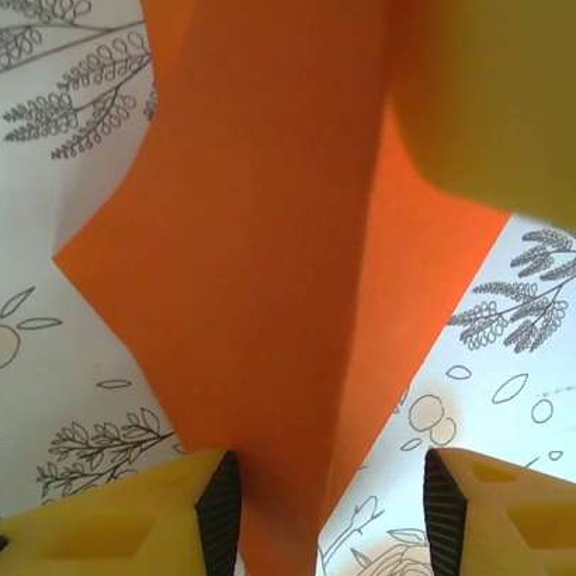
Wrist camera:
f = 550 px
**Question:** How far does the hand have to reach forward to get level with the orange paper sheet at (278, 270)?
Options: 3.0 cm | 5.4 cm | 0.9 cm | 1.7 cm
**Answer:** 3.0 cm

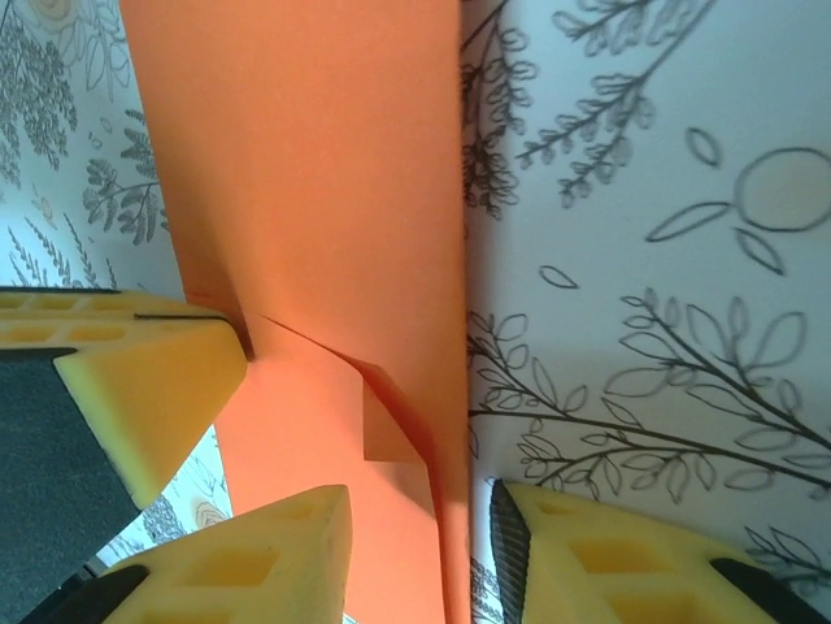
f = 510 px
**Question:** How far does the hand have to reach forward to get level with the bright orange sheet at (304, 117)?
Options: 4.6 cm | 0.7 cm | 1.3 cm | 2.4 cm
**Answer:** 2.4 cm

